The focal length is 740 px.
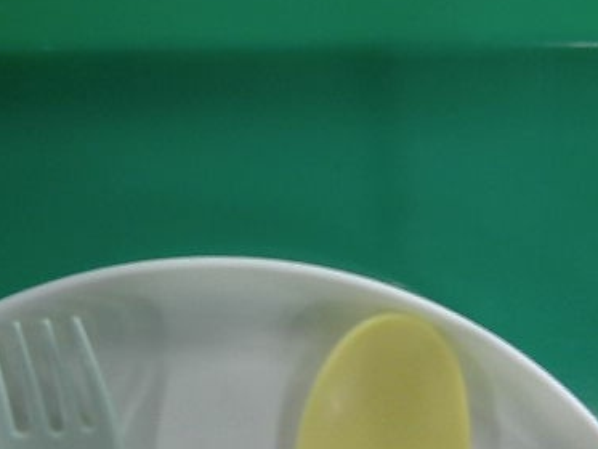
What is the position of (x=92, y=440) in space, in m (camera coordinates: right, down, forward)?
(-0.039, 0.041, 0.140)

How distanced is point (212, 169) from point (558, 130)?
7.1 cm

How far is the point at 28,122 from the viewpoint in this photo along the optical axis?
0.149 metres

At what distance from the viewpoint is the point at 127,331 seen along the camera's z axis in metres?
0.139

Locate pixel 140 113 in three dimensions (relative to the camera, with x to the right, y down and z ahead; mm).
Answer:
(-32, -22, 150)

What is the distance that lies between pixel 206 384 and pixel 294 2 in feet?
0.243

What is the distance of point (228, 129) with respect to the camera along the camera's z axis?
151mm

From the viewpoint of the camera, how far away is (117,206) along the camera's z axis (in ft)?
0.495

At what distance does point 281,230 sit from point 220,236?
0.041 feet

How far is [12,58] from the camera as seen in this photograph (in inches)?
5.83

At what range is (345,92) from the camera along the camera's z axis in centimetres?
15.2

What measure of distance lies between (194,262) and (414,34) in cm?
6.2

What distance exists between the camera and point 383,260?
153 mm

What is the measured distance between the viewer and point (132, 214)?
5.95 inches

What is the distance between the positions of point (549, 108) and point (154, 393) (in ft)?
0.321

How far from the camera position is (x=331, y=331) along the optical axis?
0.144 meters

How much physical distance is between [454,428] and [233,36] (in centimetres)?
8.8

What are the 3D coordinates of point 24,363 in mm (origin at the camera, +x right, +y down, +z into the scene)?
(-50, 25, 134)
